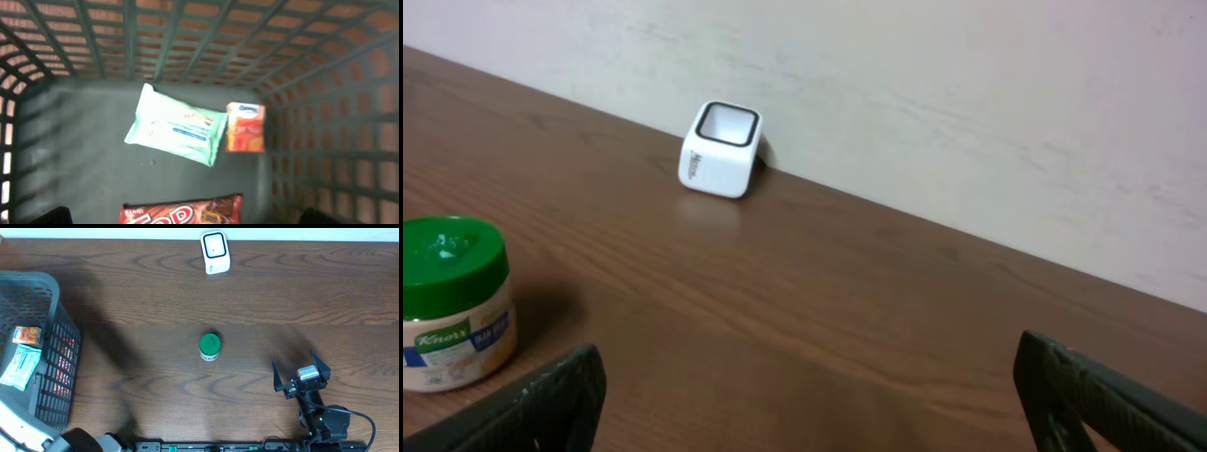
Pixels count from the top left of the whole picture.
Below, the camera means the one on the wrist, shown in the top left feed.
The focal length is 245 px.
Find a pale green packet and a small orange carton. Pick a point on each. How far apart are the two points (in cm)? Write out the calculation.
Pale green packet: pixel (178, 133), depth ≈ 34.3 cm
Small orange carton: pixel (245, 125), depth ≈ 36.1 cm
Difference across the image ≈ 9.9 cm
Depth difference = 36.1 − 34.3 = 1.8 cm
Total distance = √(difference across the image² + depth difference²) = √(9.9² + 1.8²) = 10.1 cm
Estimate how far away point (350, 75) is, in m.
0.235
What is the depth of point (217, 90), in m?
0.368
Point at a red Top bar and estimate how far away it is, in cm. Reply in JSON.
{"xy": [181, 219], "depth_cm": 33.9}
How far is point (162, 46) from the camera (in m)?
0.241
